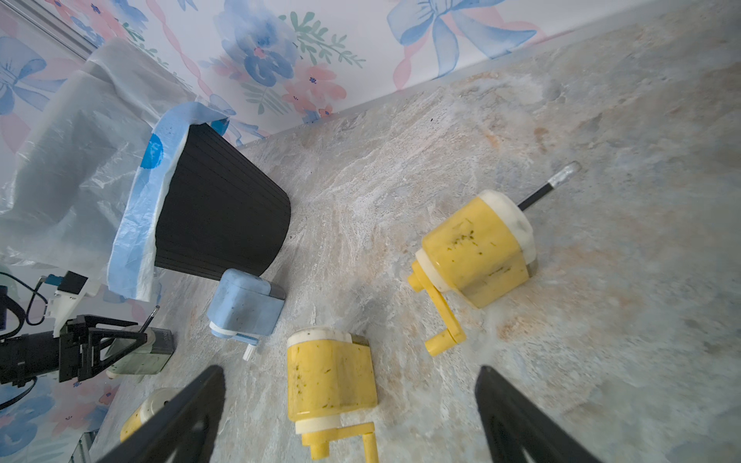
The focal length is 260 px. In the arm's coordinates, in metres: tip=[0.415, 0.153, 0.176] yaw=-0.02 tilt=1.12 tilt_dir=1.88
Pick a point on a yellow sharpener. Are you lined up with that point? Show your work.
Yellow sharpener: pixel (473, 248)
Going straight down, the gripper lands at: (466, 394)
Gap right in the image ≈ 0.041 m
Gap up in the image ≈ 0.074 m
Image right, in the arm's axes = (cos(yaw), sin(yaw)) = (cos(-0.02), sin(-0.02)) = (1.000, -0.020)
Image up, in the arm's axes = (-sin(yaw), cos(yaw)) = (0.020, 1.000)
Move = gap right × image right + gap up × image up = 0.041 × (1.000, -0.020) + 0.074 × (0.020, 1.000) = (0.042, 0.073) m
Goal = tip + move = (0.415, 0.153) + (0.042, 0.073) = (0.457, 0.226) m
Length of the move = √(0.042² + 0.073²) = 0.084 m
Lined up (within 0.02 m)? 0.084 ≥ 0.02, so no
